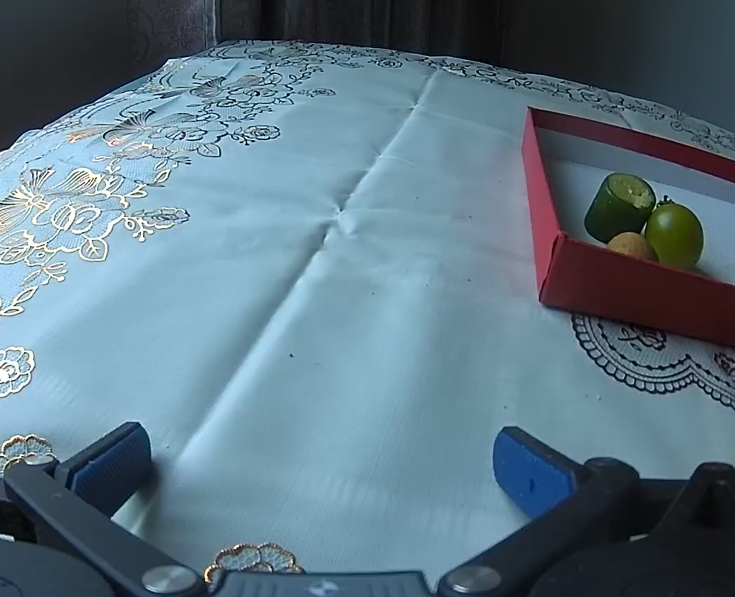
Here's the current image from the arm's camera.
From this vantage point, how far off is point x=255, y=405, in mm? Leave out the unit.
164
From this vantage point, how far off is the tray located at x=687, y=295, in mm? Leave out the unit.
193
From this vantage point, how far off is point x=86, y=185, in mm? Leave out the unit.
277
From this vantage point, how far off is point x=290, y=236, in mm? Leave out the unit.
244
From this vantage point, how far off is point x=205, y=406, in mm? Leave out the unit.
160
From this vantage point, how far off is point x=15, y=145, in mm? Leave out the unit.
334
